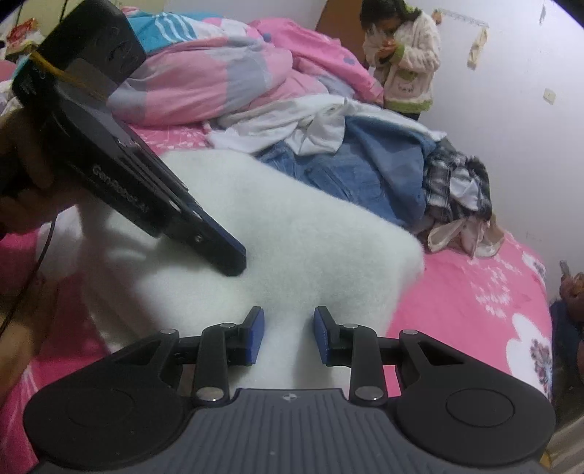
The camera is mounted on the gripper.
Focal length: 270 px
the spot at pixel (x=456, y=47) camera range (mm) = 1250
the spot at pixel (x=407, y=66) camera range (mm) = 1030
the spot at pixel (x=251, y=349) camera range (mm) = 98
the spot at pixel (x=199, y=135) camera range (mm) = 485
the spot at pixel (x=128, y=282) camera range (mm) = 150
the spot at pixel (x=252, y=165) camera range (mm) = 225
